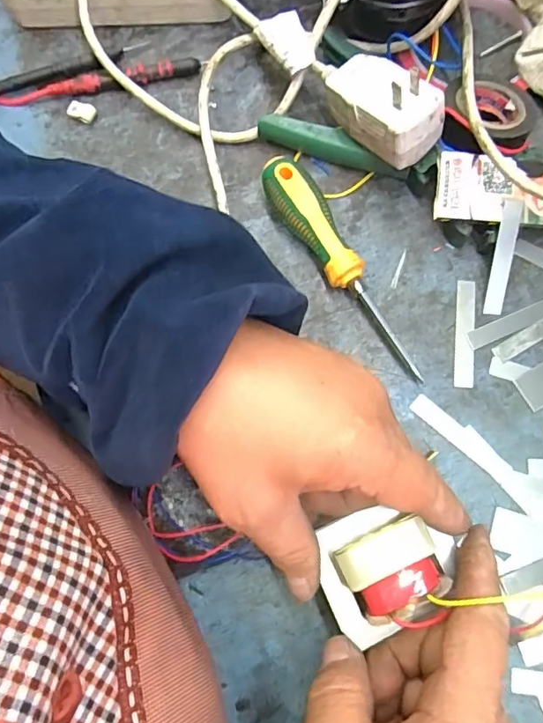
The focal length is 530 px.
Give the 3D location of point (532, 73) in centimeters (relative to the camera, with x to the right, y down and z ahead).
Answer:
(16.5, -18.2, 32.5)

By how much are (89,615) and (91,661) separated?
0.60 inches

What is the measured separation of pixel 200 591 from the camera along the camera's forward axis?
0.958 feet

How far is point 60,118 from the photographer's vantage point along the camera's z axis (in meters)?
0.370

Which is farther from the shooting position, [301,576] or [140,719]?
[301,576]

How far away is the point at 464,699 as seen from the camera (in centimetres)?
18.5

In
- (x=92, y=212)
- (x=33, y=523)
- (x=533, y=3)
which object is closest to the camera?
(x=33, y=523)

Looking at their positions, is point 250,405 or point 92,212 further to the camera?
point 92,212

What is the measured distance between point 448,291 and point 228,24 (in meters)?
0.243

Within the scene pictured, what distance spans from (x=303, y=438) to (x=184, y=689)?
11.0cm

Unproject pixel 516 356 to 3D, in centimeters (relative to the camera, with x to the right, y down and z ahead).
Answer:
(14.6, -0.3, 30.7)

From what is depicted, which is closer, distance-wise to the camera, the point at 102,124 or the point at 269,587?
the point at 269,587

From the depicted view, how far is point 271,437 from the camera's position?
7.93 inches

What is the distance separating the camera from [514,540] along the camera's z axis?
28.3 centimetres

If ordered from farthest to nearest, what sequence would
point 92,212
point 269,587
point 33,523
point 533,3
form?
point 533,3 → point 269,587 → point 92,212 → point 33,523

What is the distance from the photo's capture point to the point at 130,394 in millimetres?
204

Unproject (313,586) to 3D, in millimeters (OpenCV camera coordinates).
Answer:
(20, 105, 245)

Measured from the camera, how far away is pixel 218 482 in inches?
8.31

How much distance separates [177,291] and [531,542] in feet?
0.757

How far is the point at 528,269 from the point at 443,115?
0.348 feet

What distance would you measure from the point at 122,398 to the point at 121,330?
0.026 metres

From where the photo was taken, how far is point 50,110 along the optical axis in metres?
0.369

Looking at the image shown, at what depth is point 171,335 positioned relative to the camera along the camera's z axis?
197 millimetres
